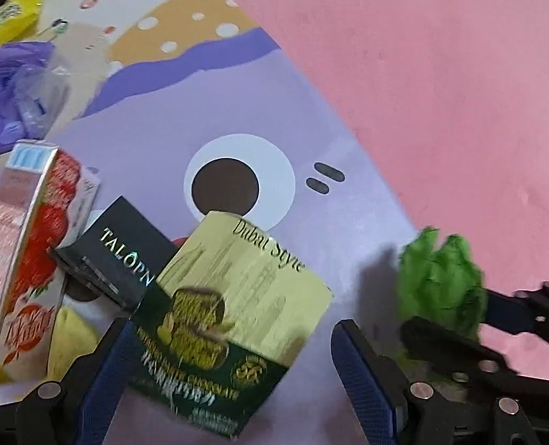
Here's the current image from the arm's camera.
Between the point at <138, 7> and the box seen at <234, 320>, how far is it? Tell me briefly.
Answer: Looks like 0.288 m.
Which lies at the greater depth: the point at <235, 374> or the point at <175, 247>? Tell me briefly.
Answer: The point at <175, 247>, I'd say.
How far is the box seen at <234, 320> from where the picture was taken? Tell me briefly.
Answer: Depth: 0.130 m.
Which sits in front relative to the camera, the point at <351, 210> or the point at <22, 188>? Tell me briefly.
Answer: Looks like the point at <22, 188>.
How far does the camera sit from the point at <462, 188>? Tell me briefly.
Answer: About 0.368 m.
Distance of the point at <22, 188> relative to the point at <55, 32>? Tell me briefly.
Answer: About 0.214 m apart.
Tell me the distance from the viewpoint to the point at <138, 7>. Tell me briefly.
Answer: Depth: 0.243 m.
